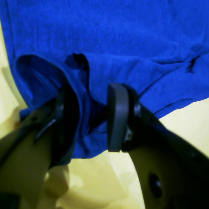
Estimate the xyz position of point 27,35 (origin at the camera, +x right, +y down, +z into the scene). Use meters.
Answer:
(-0.065, -0.058, 0.129)

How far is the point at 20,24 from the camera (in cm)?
12.6

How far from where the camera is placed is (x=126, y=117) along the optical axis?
0.09 metres

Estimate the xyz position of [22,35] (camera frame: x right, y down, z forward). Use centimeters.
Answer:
(-6.8, -5.7, 12.7)

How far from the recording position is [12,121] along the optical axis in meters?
0.11

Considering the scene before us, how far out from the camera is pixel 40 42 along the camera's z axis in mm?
138

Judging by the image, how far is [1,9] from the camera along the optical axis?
0.384ft

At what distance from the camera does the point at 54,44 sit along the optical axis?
144 mm

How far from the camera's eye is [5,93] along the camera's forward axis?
0.375ft

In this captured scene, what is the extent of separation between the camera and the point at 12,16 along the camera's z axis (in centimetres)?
12.2

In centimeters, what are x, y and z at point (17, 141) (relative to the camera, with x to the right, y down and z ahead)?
(-3.8, 1.6, 6.6)

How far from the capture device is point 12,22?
12.2cm
